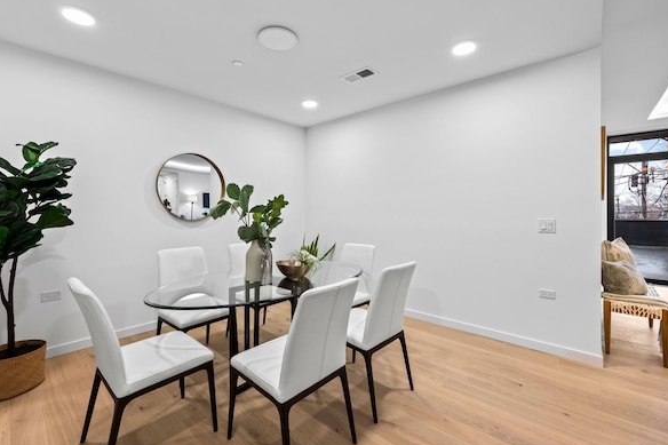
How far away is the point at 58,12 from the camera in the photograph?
2.00 m

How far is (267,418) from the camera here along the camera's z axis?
6.25ft

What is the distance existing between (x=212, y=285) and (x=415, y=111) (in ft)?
9.18

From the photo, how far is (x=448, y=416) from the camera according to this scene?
1938mm

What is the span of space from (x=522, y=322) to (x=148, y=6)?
383 centimetres

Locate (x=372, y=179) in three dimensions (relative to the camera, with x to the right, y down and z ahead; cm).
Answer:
(48, -55, 396)

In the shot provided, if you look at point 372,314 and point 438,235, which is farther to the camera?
point 438,235

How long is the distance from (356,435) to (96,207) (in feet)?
9.25

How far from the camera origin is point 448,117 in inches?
130

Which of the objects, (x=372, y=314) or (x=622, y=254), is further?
(x=622, y=254)

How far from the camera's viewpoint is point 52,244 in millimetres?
2562

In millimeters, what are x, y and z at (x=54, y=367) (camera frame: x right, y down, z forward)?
(-2222, 1152, 2449)

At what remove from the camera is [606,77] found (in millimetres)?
3375

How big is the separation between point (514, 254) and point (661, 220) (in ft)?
13.6

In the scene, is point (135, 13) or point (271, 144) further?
point (271, 144)

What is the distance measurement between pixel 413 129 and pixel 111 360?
11.0ft

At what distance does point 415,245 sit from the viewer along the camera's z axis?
3.59 meters

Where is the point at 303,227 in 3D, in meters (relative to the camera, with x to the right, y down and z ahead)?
(-0.47, 0.07, 4.76)

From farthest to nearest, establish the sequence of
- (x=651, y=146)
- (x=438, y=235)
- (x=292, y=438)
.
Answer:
(x=651, y=146), (x=438, y=235), (x=292, y=438)

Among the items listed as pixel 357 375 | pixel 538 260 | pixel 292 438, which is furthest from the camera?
pixel 538 260

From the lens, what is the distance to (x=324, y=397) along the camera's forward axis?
2.12 metres

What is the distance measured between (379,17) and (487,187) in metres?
1.87

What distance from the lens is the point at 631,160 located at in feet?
17.2
